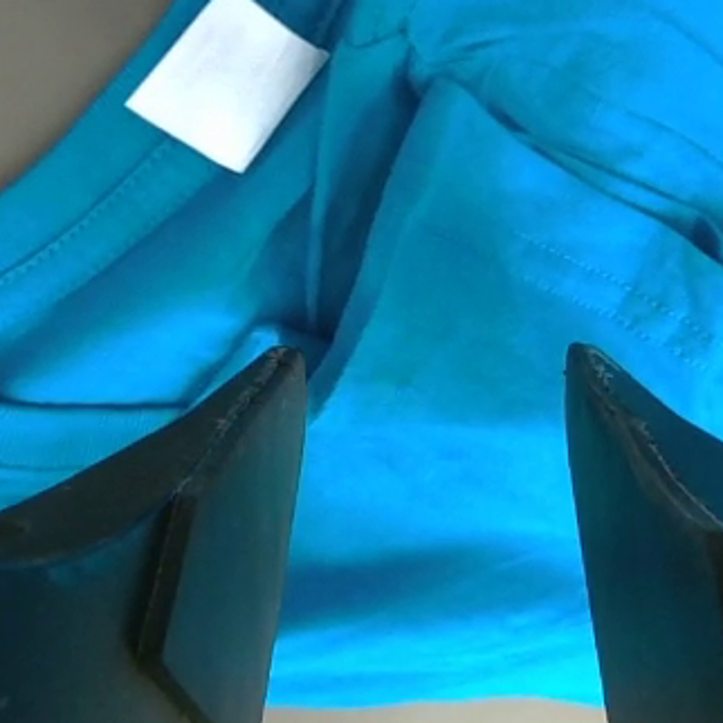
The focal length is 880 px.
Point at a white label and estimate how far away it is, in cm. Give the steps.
Location: (227, 75)
Edge pixels: (181, 142), (273, 17)
Apparent span = √((273 − 181)² + (142 − 17)²) = 155 px
Actual span ≈ 2.5 cm
Depth = focal length × actual span / apparent span = 880 × 2.5 / 155 = 14.2 cm
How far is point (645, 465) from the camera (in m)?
0.09
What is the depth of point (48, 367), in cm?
16.3
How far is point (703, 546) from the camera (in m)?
0.07
